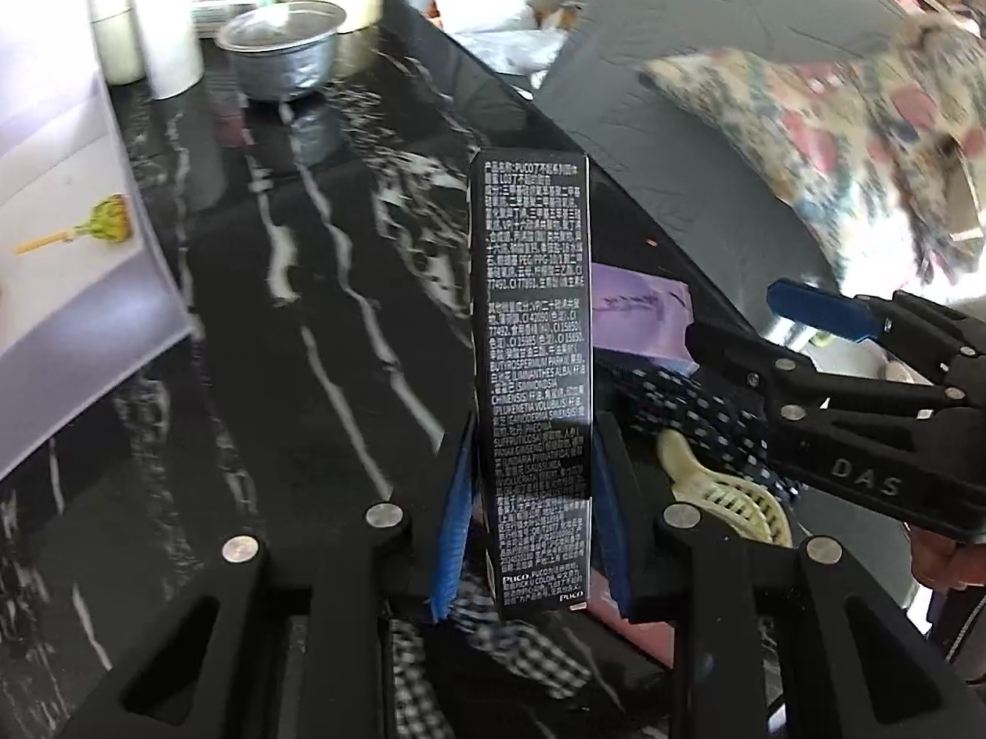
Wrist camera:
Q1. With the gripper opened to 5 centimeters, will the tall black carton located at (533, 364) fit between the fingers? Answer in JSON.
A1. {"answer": true}

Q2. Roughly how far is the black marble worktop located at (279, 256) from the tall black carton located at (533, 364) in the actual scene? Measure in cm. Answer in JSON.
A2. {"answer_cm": 17.7}

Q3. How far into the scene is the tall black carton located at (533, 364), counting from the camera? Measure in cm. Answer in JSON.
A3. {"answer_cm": 10.3}

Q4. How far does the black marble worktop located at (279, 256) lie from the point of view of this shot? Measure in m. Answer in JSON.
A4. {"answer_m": 0.220}

